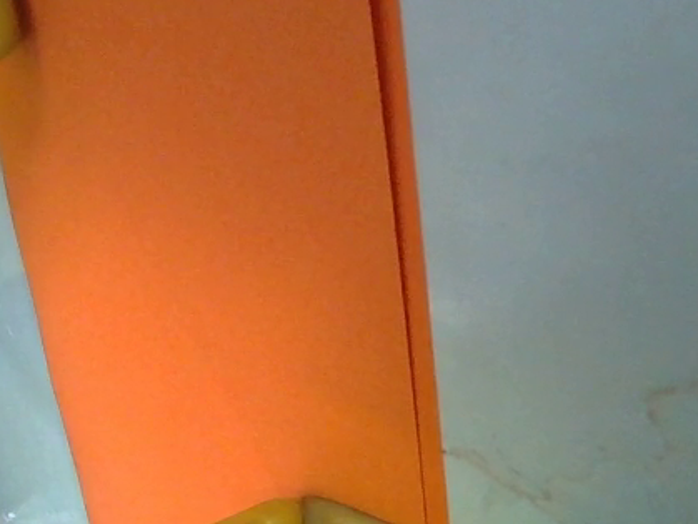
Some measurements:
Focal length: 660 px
<question>Range to the spot at (75, 235) in metres?</question>
<answer>0.114 m</answer>
<question>In three-dimensional space, how far apart are the spot at (194, 375) and the spot at (317, 305) in metres?</question>
<answer>0.034 m</answer>
<question>Distance from camera: which is greater, the spot at (194, 375) or the spot at (603, 35)?</question>
<answer>The spot at (194, 375)</answer>
<question>depth from camera for the spot at (317, 305)
I need it in metres.</question>
<answer>0.077 m</answer>
<question>Let me know how far beyond the spot at (452, 375) the spot at (72, 479) sits along the viewing direction. I need it in metres.</question>
<answer>0.094 m</answer>
<question>What's the camera depth reading for the spot at (352, 441) in metres?</question>
<answer>0.081 m</answer>
